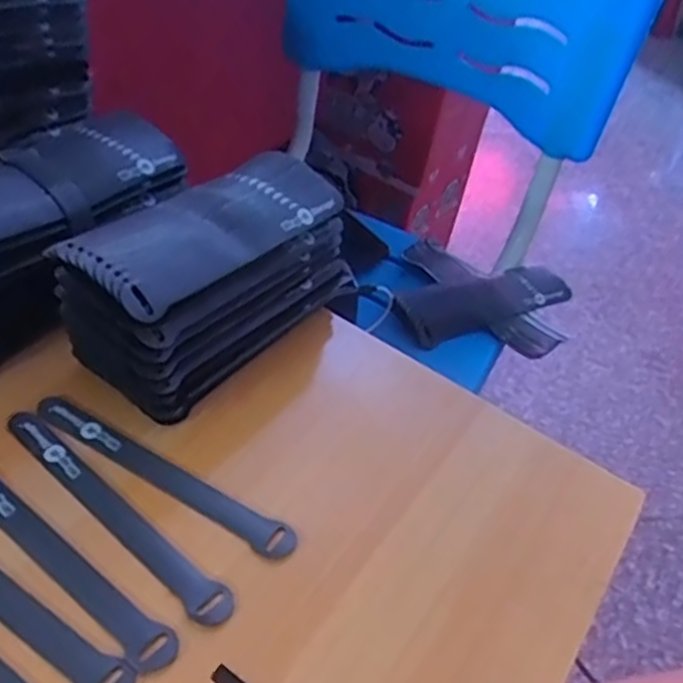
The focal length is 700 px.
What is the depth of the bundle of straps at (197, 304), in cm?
51.0
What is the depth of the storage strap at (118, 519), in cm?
42.8
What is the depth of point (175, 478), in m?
0.477
